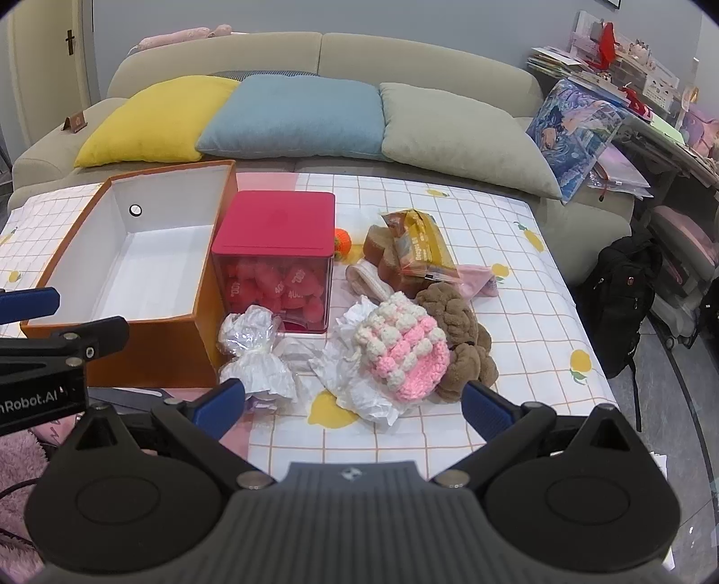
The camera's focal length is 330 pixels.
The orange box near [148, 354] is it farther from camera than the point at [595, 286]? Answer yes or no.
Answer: No.
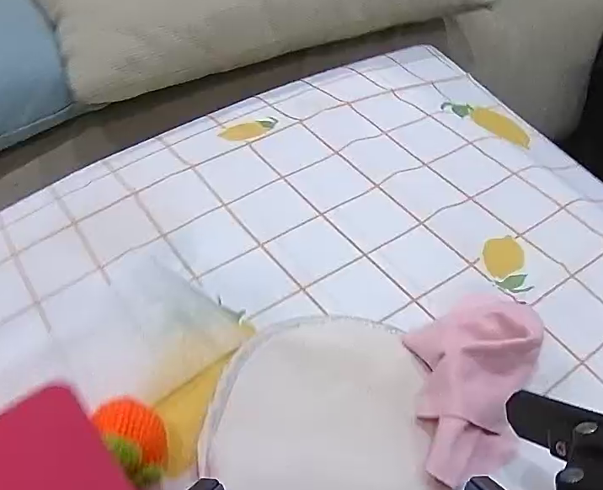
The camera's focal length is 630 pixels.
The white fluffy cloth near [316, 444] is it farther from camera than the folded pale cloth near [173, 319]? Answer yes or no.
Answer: No.
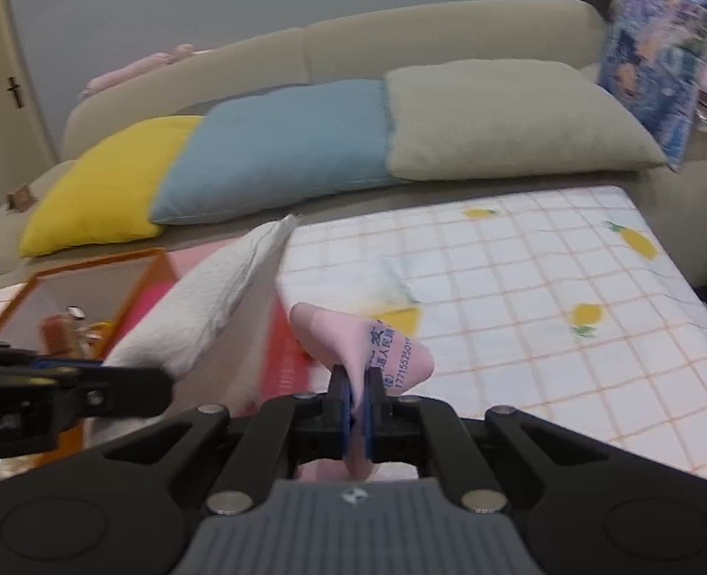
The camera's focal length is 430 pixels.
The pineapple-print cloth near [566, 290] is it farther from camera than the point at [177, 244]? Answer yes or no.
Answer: No.
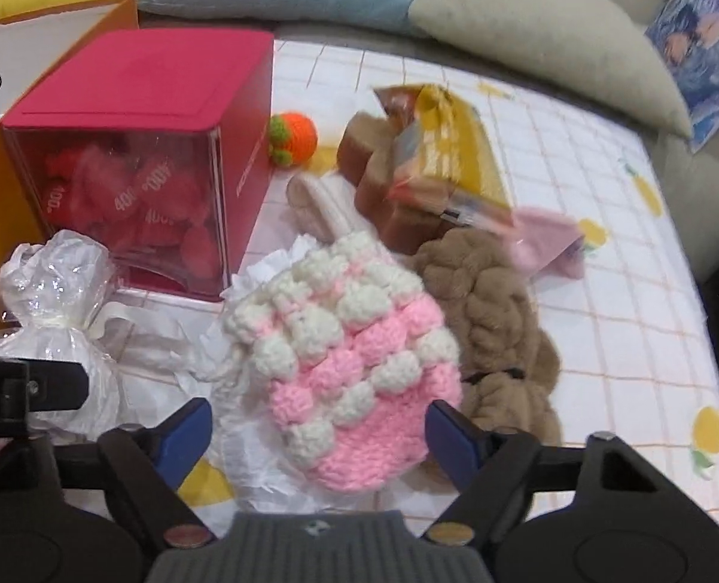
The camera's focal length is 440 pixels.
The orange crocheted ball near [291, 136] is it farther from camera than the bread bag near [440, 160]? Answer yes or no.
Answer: Yes.
